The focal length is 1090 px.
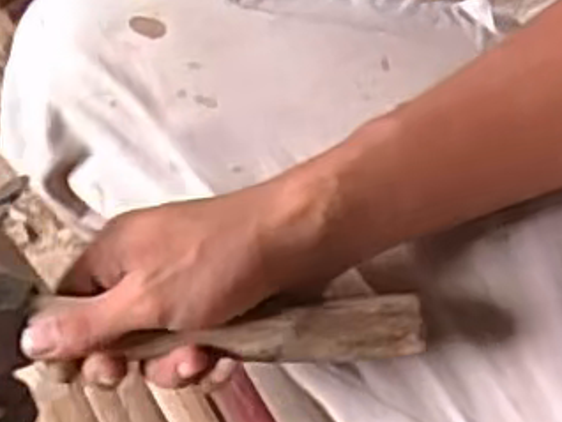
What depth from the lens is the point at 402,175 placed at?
44.8 centimetres

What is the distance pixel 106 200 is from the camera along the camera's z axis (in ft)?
1.947

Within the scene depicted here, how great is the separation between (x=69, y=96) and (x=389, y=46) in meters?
0.165

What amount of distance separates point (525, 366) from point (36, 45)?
0.292 m

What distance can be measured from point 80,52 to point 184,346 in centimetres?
17.0

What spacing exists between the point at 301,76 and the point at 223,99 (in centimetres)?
4.1

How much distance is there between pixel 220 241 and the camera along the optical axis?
443 millimetres

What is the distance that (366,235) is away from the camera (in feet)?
1.499

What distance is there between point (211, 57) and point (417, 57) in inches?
3.96

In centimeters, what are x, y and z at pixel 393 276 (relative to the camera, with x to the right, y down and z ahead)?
(5.2, 3.0, 50.3)

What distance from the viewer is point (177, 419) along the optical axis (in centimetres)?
56.7

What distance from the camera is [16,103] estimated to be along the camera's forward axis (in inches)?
23.27

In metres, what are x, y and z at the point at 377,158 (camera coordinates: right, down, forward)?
(0.040, -0.022, 0.444)

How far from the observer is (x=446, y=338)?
50.4cm

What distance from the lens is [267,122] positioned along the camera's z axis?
0.525m

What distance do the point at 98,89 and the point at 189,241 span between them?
13.8 centimetres

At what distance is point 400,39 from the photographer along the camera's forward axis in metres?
0.519

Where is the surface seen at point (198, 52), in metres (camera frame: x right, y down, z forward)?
(-0.040, -0.078, 0.536)
